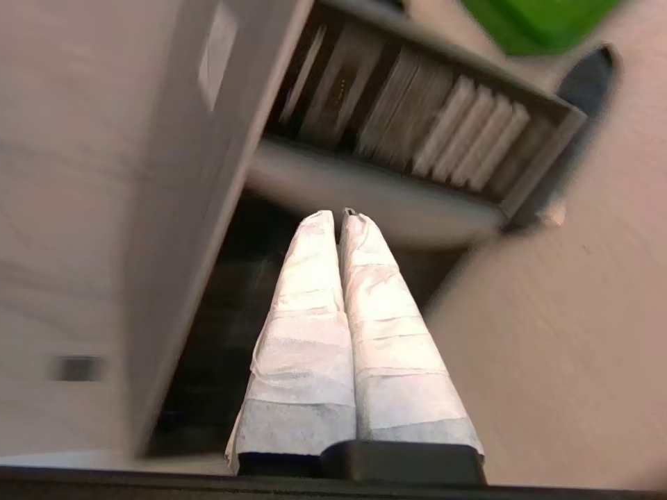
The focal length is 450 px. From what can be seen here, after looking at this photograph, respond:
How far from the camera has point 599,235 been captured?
373 millimetres

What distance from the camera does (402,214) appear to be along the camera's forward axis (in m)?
0.347

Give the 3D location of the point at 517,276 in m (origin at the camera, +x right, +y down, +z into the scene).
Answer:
(0.168, 0.025, 0.429)

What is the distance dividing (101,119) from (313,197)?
19.25 inches

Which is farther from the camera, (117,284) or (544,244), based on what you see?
(117,284)

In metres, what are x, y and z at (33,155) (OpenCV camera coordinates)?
(-0.450, -0.142, 0.631)

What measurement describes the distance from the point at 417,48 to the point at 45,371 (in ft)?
3.491

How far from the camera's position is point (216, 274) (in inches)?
13.65

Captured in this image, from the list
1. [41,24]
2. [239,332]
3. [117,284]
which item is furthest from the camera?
[117,284]

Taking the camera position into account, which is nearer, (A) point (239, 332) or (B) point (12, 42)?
(A) point (239, 332)

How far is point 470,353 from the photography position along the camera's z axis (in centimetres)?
46.2

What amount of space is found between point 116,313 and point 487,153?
827 mm

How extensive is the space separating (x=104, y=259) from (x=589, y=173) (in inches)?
30.19

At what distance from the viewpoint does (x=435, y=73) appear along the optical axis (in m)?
0.294

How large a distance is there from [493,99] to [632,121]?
12.2 cm

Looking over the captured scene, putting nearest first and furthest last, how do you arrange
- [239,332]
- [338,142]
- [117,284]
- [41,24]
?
[338,142] → [239,332] → [41,24] → [117,284]

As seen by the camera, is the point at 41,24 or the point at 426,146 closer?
the point at 426,146

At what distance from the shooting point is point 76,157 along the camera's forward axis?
65.7 cm

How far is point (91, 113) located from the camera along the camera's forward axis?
0.620 metres

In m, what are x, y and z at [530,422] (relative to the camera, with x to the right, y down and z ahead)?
(0.170, 0.150, 0.404)

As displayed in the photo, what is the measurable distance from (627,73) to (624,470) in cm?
29.9

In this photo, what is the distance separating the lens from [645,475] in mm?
333

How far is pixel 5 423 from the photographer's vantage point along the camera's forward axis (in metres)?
1.040
